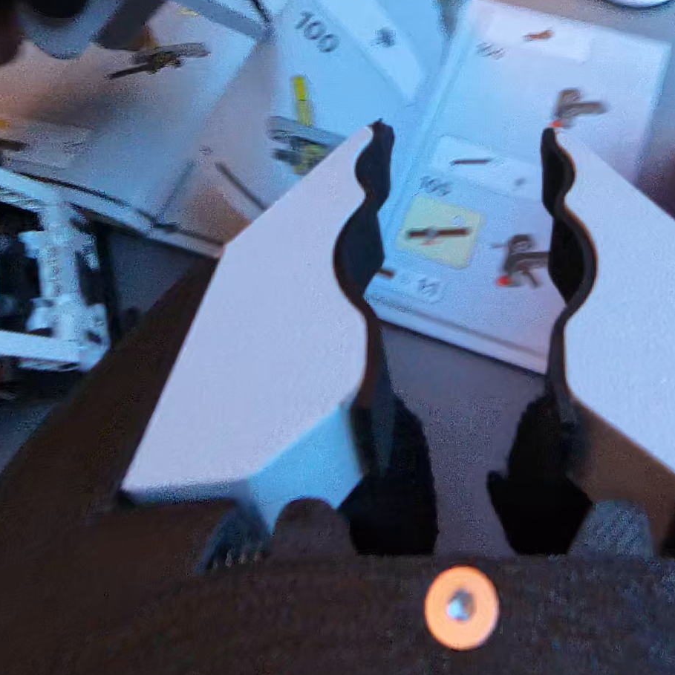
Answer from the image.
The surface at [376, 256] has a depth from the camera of 104 millimetres.
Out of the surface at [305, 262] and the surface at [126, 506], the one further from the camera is the surface at [305, 262].
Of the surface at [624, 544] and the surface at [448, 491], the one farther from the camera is the surface at [448, 491].
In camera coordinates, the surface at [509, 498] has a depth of 228 millimetres.
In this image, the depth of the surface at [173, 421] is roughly 79 millimetres.
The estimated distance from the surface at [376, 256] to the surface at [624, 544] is 60 millimetres.
